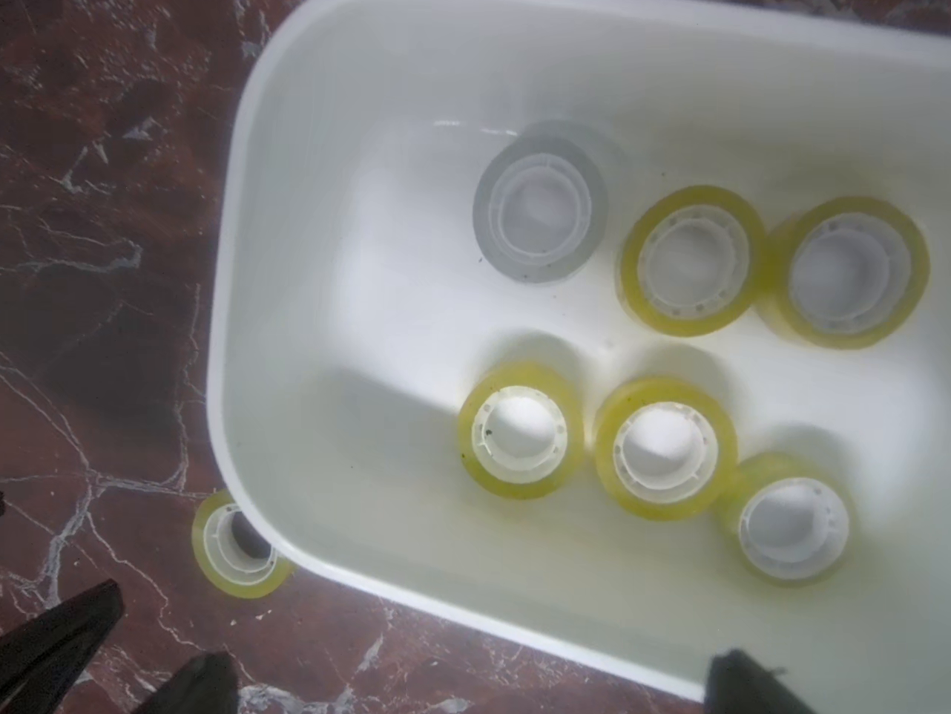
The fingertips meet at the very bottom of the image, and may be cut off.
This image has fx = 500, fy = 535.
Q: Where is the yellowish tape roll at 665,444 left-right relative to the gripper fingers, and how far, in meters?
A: From here, 0.076 m to the right.
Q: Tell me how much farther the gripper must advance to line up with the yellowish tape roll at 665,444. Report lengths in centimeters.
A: Around 10.6 cm to go.
